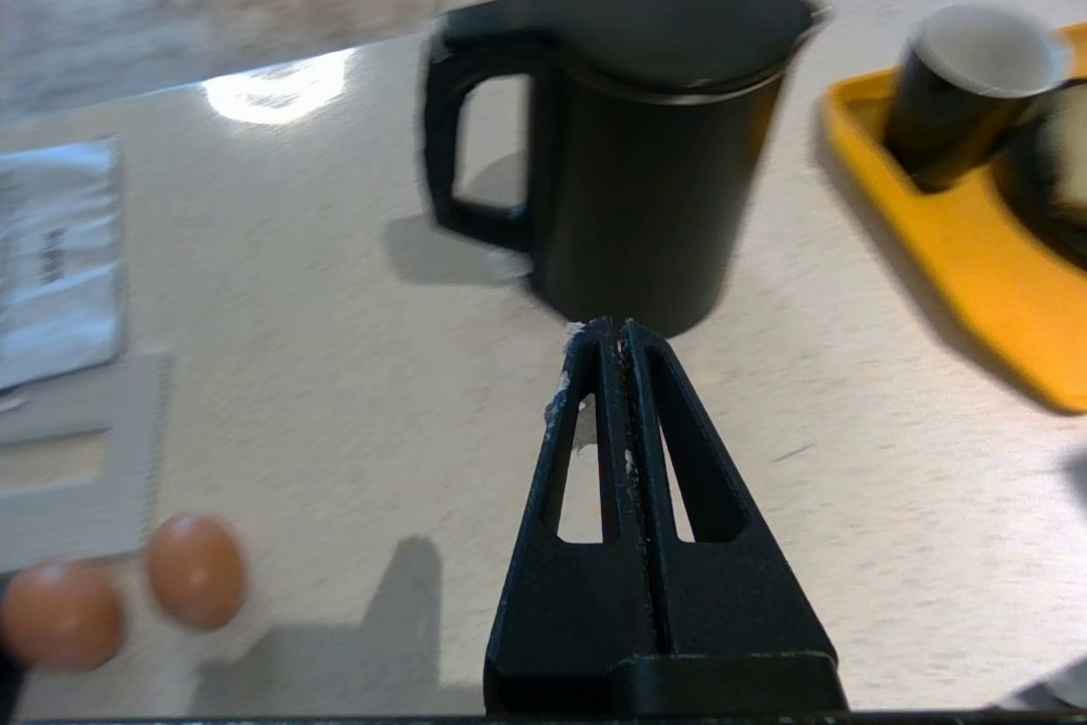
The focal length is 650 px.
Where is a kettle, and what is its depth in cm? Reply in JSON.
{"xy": [638, 162], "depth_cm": 29.1}
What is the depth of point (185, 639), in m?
0.327
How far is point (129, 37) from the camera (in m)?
1.758
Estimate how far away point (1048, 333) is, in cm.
41.7
